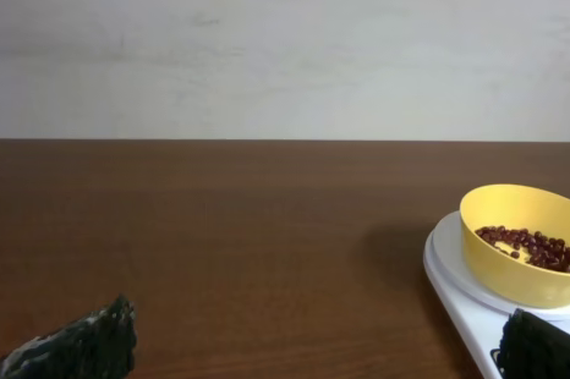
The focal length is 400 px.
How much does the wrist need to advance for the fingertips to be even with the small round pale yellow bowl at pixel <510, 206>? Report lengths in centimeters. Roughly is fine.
25 cm
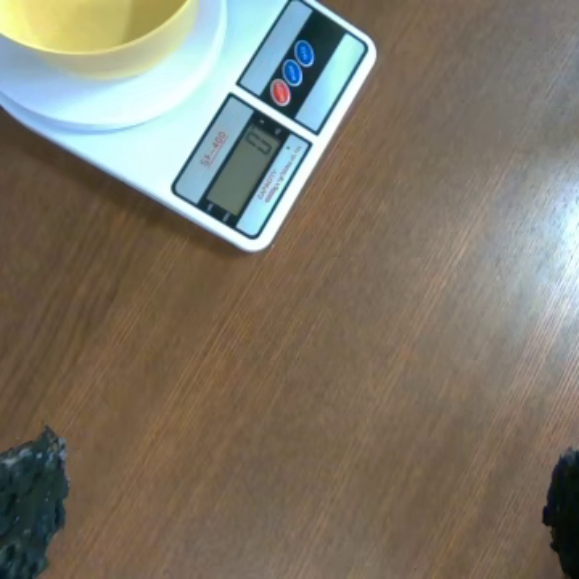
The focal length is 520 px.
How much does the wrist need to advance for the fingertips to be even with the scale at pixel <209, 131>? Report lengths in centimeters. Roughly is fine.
23 cm
